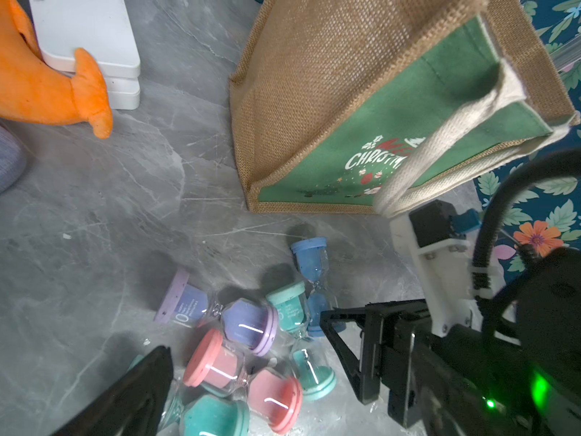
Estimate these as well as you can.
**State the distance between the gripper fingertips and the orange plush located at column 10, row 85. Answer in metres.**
about 0.25 metres

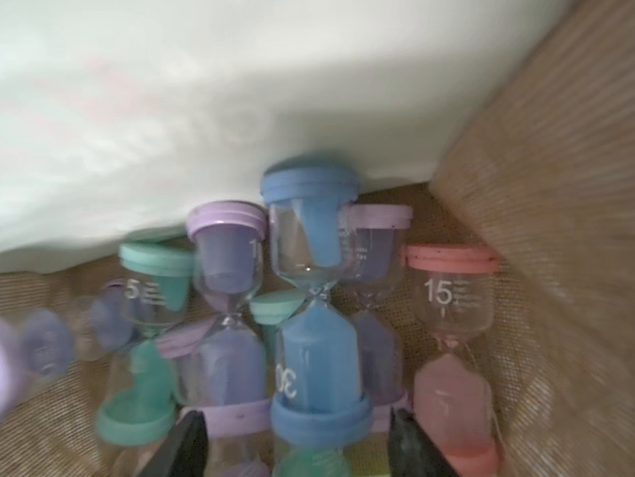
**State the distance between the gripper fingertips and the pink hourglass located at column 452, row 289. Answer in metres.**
about 0.09 metres

